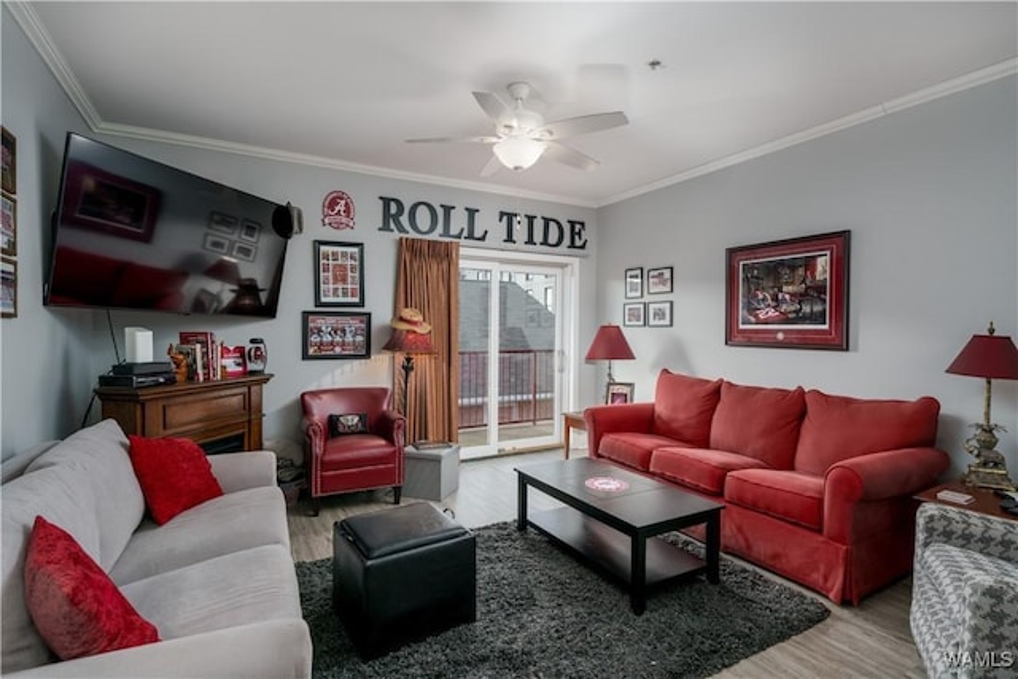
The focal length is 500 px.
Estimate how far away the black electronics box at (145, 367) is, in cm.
286.5
